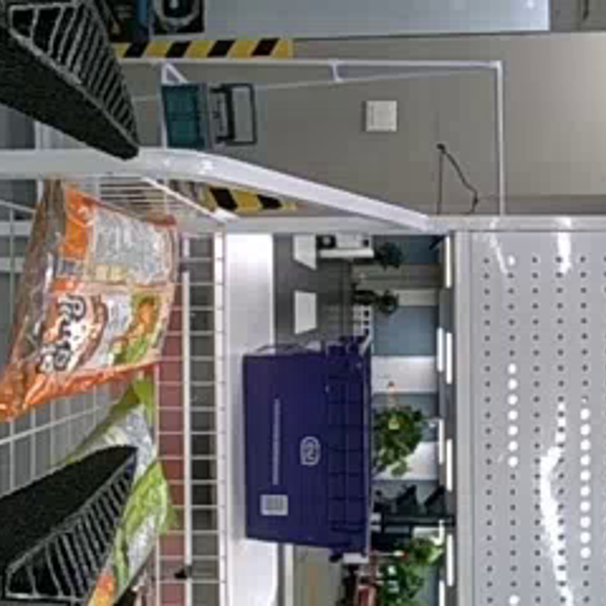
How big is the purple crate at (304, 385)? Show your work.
Actual size ~ 50.9 cm
Edges: (306, 349), (306, 544)
Size in pixels = 544 - 349 = 195 px
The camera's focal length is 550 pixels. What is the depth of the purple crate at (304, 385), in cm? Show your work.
Depth = focal length * actual size / size in pixels = 550 * 50.9 / 195 = 143.6 cm
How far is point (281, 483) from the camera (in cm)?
143.8
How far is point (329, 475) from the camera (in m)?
1.418
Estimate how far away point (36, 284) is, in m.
0.332
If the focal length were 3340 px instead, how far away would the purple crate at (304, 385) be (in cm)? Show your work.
Depth = focal length * actual size / size in pixels = 3340 * 50.9 / 195 = 871.8 cm
